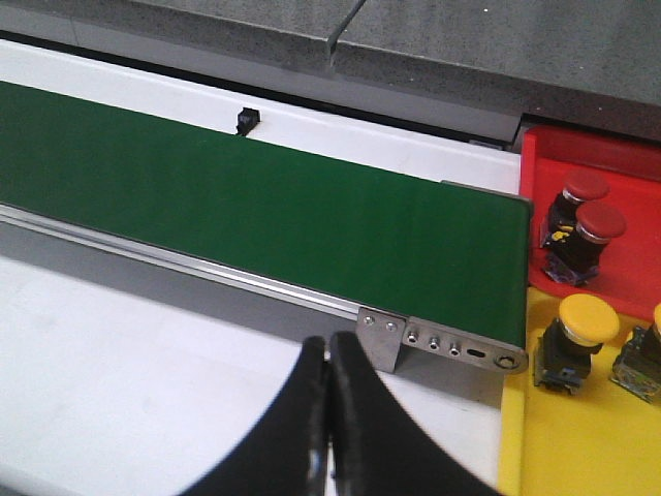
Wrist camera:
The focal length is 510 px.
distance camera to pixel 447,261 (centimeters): 37.7
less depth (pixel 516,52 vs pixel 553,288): pixel 553,288
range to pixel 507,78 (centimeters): 53.6
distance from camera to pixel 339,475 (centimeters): 8.3
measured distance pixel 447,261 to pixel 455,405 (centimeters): 10.5
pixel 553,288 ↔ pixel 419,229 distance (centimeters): 11.9
